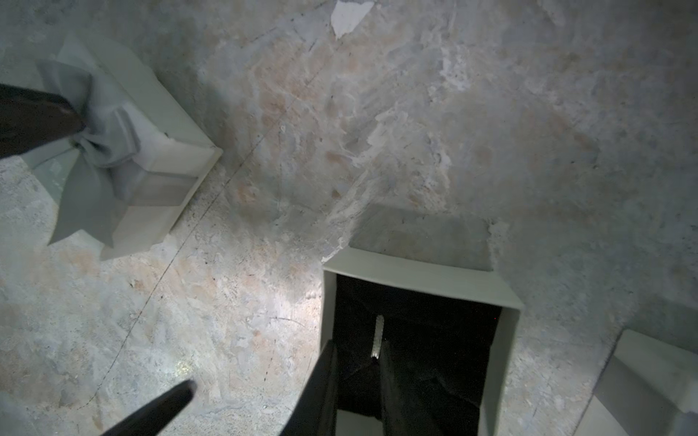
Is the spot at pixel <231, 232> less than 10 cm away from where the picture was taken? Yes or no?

no

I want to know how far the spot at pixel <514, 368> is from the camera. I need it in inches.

approx. 4.6 in

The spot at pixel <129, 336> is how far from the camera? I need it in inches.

approx. 6.8 in

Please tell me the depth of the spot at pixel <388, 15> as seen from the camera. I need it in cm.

approx. 11.4 cm

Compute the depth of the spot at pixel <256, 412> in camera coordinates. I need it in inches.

approx. 6.0 in

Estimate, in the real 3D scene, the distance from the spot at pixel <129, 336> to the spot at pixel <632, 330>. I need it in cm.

approx. 28.6 cm

